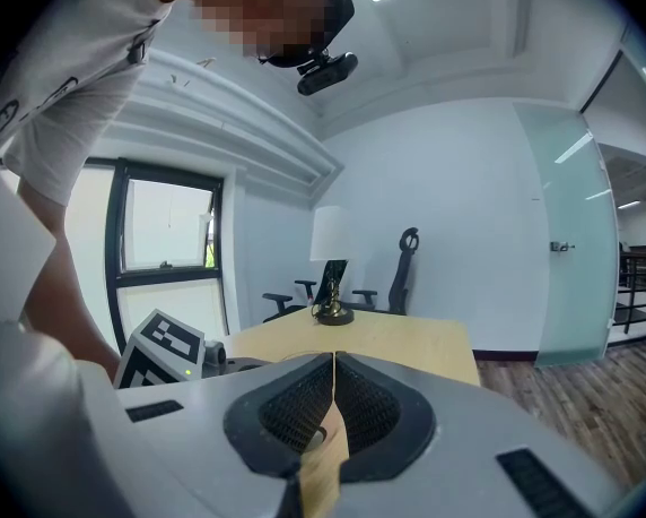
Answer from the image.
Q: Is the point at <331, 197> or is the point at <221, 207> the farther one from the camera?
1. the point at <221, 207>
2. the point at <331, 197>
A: 2
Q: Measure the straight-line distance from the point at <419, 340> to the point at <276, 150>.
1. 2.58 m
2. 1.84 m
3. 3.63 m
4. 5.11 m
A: 2
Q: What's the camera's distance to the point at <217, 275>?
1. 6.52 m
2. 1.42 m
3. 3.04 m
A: 2
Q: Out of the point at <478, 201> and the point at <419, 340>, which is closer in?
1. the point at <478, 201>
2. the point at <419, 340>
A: 2
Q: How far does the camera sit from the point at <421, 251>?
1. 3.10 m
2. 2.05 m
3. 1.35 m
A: 3
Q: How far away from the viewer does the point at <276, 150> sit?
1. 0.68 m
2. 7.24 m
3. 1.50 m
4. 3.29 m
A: 3
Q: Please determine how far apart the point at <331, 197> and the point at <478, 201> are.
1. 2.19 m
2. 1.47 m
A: 2
